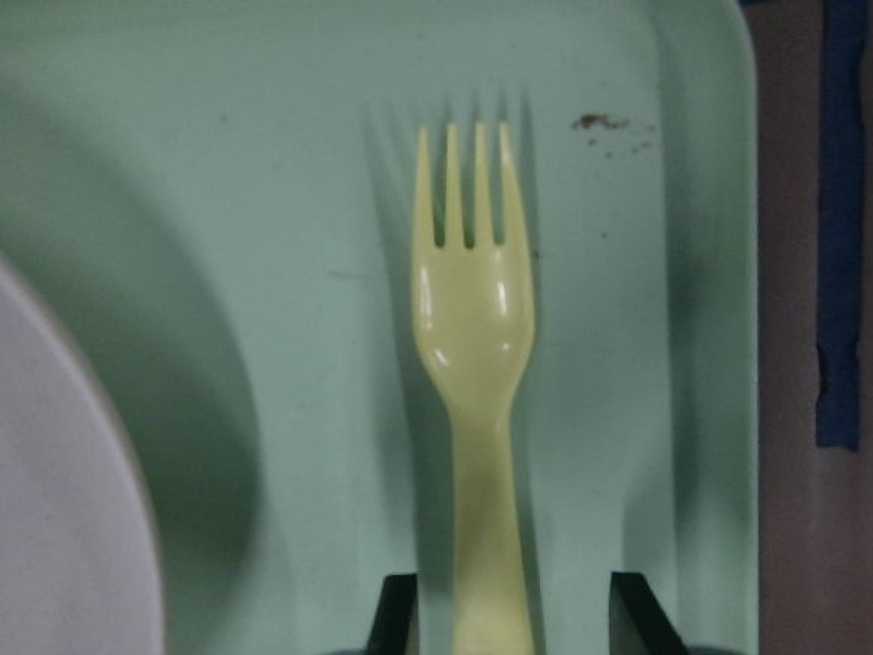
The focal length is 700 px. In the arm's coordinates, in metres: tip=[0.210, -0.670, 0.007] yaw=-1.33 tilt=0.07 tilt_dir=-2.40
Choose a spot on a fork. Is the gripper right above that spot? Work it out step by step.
Fork: at (472, 317)
Going straight down, the gripper lands at: (512, 609)
Offset right in the image ≈ -0.008 m
Offset up in the image ≈ 0.069 m
Image right, in the arm's axes = (cos(yaw), sin(yaw)) = (cos(-1.33), sin(-1.33)) = (0.238, -0.971)
Image up, in the arm's axes = (-sin(yaw), cos(yaw)) = (0.971, 0.238)
Move = offset right × image right + offset up × image up = -0.008 × (0.238, -0.971) + 0.069 × (0.971, 0.238) = (0.065, 0.024) m
Goal = tip + move = (0.210, -0.670) + (0.065, 0.024) = (0.275, -0.646) m
Length of the move = √(0.065² + 0.024²) = 0.069 m
Lined up (within 0.02 m)? 0.069 ≥ 0.02, so no
